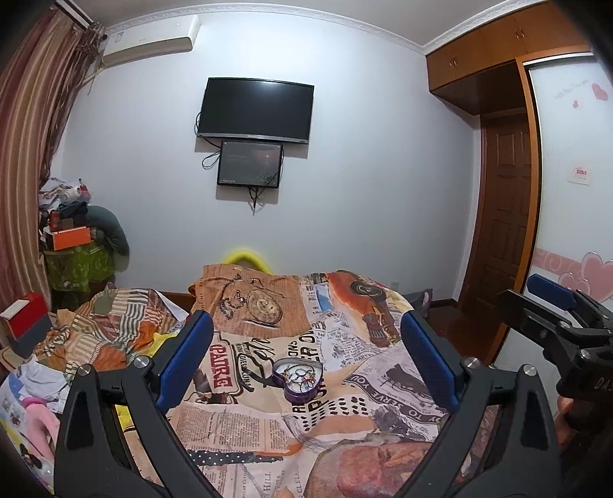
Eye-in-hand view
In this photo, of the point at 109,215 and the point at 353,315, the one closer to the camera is the point at 353,315.
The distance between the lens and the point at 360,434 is 253 mm.
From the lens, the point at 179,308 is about 909 mm away.
